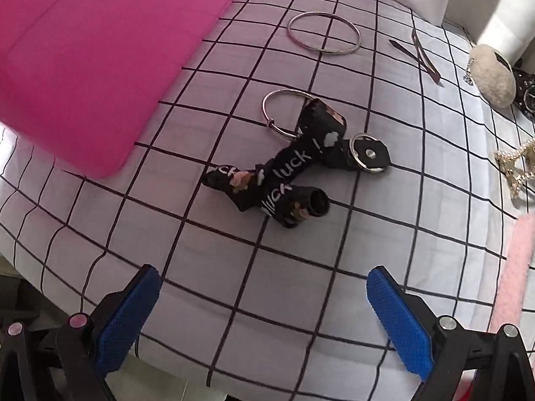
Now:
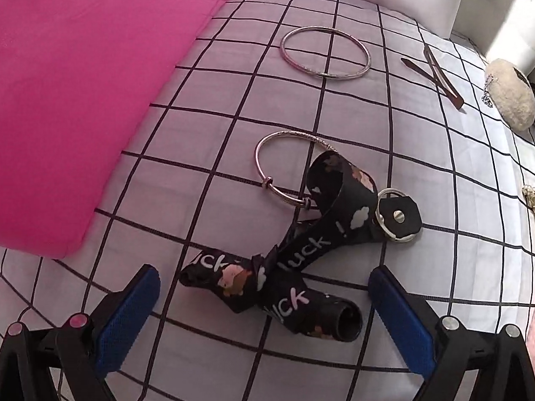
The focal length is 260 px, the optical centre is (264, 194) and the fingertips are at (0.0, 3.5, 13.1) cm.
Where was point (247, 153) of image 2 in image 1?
[256, 103]
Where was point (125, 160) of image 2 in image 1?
[161, 107]
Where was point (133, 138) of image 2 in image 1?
[168, 92]
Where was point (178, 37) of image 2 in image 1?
[204, 16]
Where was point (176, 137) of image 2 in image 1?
[202, 91]
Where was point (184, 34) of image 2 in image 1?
[209, 13]
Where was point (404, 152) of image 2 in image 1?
[380, 110]
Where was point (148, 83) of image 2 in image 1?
[180, 51]
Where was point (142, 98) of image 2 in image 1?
[175, 62]
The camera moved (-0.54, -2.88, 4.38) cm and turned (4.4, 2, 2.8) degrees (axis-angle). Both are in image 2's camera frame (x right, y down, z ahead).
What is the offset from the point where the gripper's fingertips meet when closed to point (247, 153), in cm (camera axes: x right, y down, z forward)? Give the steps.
Match in image 1: (256, 103)
Lens distortion: too large to triangulate
Depth: about 13.9 cm
Right of the camera = (x - centre x) * depth / focal length = (247 - 264) * 13.9 / 260 = -0.9 cm
Down from the camera = (y - centre y) * depth / focal length = (153 - 194) * 13.9 / 260 = -2.2 cm
From the fingertips = (right, down, depth) - fingertips = (-0.9, -2.2, 13.9) - (0.0, 3.5, 13.1) = (-0.9, -5.7, 0.8) cm
Between the fingers? no
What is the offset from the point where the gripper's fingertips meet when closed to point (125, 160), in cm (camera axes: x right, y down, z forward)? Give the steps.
Match in image 1: (161, 107)
Lens distortion: too large to triangulate
Depth: about 13.8 cm
Right of the camera: about -8.2 cm
Down from the camera: about -2.0 cm
From the fingertips = (right, down, depth) - fingertips = (-8.2, -2.0, 13.8) - (0.0, 3.5, 13.1) = (-8.2, -5.5, 0.7) cm
Between the fingers? no
